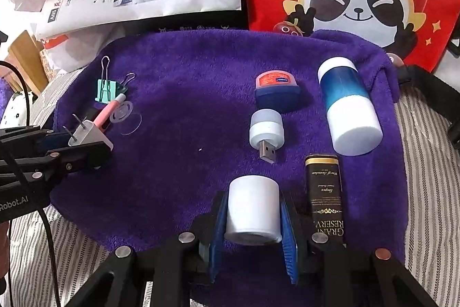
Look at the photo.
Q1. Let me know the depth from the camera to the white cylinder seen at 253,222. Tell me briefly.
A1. Around 9.4 cm.

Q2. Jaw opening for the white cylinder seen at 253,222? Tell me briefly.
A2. About 2.6 cm.

